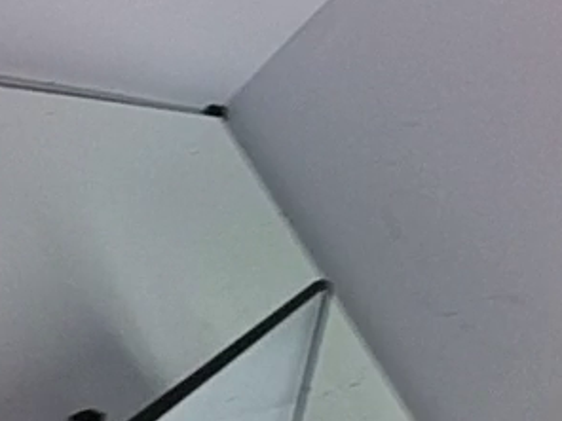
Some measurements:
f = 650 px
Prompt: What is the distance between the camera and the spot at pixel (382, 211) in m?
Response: 0.819 meters.

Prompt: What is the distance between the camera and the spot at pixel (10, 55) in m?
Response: 0.648 meters.

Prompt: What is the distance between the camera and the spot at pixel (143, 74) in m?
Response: 0.806 meters.

